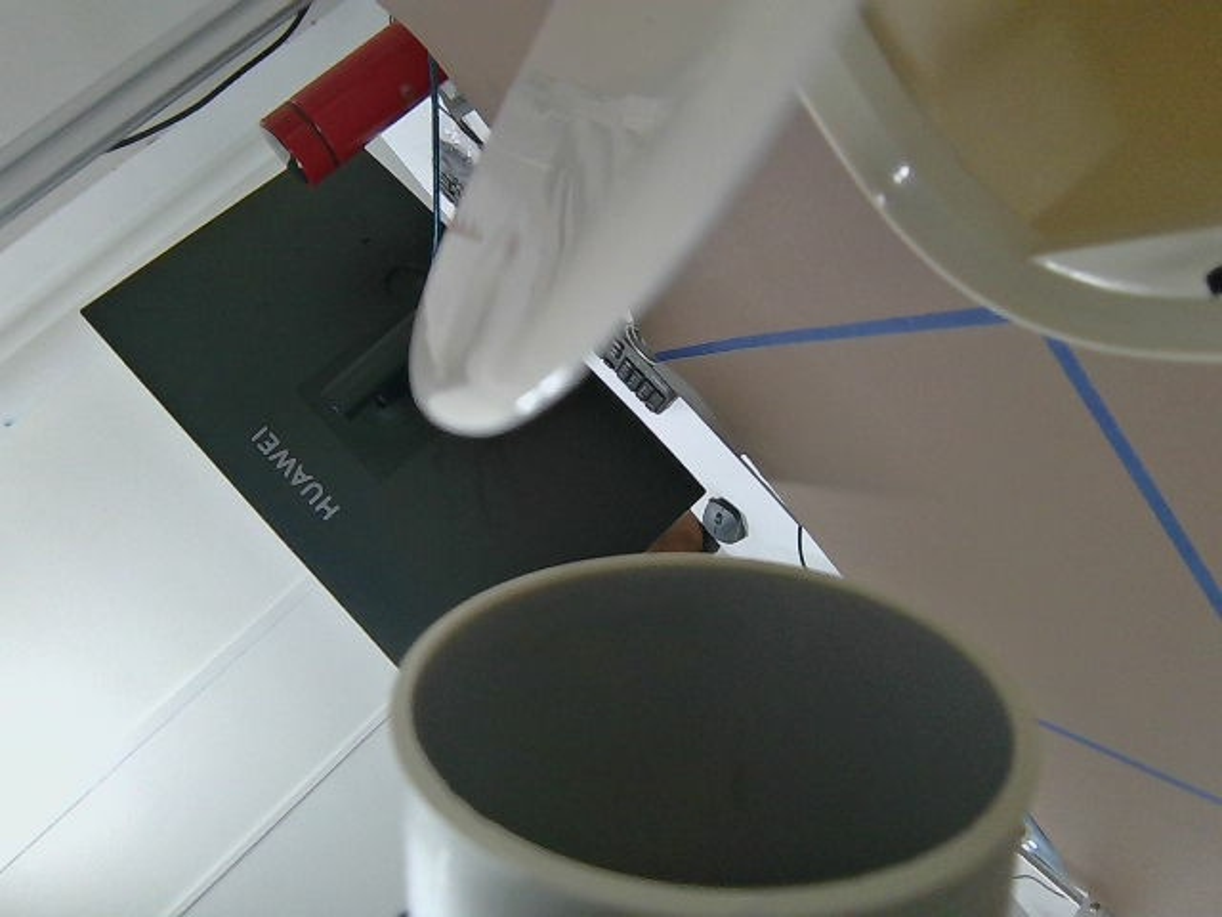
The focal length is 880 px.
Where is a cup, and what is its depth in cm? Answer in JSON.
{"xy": [652, 734], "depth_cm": 15.5}
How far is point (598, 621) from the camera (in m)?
0.153
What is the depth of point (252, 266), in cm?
84.3
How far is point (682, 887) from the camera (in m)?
0.147
